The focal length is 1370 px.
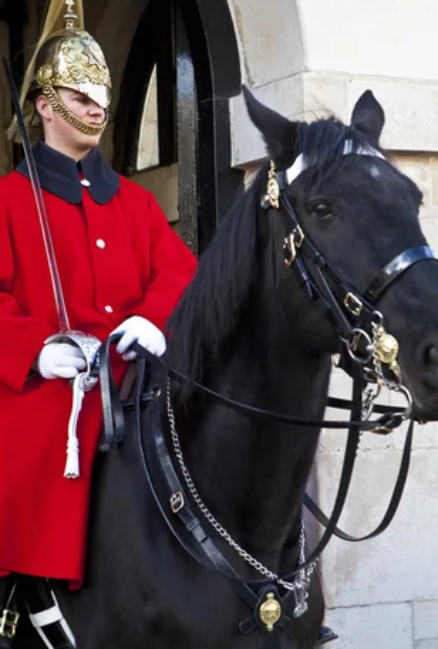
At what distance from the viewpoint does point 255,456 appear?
10.3ft

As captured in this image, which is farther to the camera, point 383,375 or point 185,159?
point 185,159

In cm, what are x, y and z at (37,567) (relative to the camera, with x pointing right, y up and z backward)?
(-44, -59, -332)

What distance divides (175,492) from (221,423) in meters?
0.19

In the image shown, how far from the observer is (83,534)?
10.8 ft

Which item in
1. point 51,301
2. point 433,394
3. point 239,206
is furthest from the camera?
point 51,301

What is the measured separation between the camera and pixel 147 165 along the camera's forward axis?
264 inches

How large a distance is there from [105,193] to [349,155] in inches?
44.9

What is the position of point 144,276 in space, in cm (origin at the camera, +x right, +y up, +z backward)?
(-22, 14, -399)

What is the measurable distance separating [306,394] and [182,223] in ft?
6.76

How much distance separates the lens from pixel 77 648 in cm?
332

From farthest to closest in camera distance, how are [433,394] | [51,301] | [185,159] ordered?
[185,159] > [51,301] > [433,394]

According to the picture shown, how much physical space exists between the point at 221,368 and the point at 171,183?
10.1 ft

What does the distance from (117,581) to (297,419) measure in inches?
24.5

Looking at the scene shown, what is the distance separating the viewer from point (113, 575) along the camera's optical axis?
10.6 feet

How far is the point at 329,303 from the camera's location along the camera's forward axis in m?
2.82

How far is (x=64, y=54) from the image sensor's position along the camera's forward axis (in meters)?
3.82

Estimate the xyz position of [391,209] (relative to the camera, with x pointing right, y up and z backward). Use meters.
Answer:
(0.36, 0.24, -2.82)

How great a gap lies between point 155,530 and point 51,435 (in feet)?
1.45

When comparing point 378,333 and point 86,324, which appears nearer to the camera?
point 378,333

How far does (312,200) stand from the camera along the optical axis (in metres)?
2.90

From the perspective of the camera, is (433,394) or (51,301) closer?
(433,394)

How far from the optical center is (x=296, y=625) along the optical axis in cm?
328
